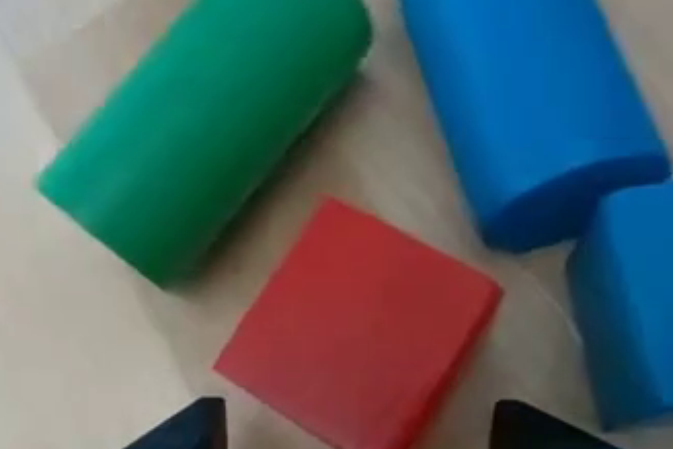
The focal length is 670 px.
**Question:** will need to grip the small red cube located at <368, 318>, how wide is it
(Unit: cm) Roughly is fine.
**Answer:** Looks like 3 cm.

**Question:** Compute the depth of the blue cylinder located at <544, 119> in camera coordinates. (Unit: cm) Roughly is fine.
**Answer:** Approximately 9 cm.

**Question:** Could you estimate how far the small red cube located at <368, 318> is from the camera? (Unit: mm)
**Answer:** That's 89 mm.

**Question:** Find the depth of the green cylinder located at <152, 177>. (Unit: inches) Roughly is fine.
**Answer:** The green cylinder located at <152, 177> sits about 4 in away.

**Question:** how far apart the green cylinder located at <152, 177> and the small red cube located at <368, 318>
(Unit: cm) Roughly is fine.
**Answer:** Roughly 4 cm.

